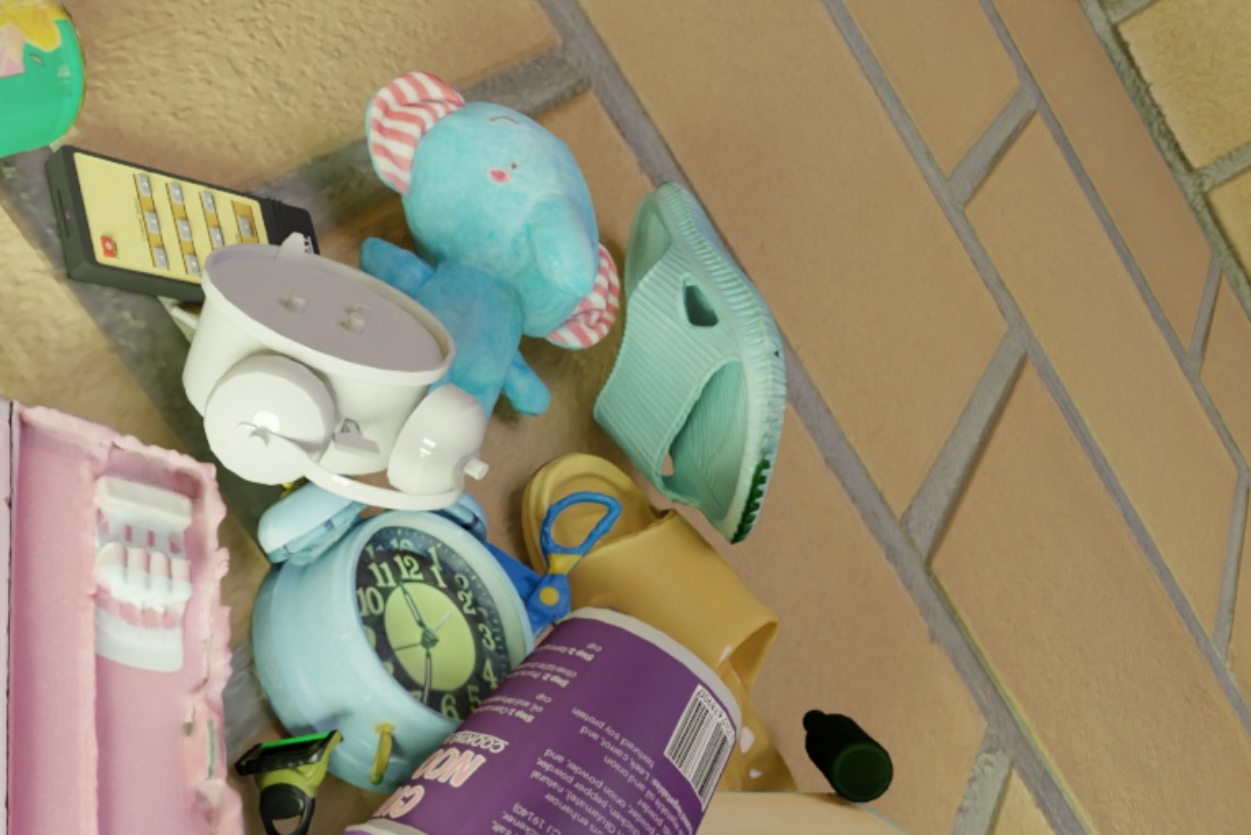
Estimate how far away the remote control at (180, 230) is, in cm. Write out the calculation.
Opposite edges: (47, 180), (319, 250)
Physical size across the line of sight ≈ 12.3 cm
Size in the image = √((319 - 47)² + (250 - 180)²) = 281 px
Focal length ≈ 1500 px
Depth = focal length · physical size / size in the image = 1500 · 12.3 / 281 = 65.7 cm
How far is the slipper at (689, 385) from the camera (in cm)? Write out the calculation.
Opposite edges: (669, 183), (737, 543)
Physical size across the line of sight ≈ 20.3 cm
Size in the image = √((737 - 669)² + (543 - 183)²) = 366 px
Depth = focal length · physical size / size in the image = 1500 · 20.3 / 366 = 83.2 cm
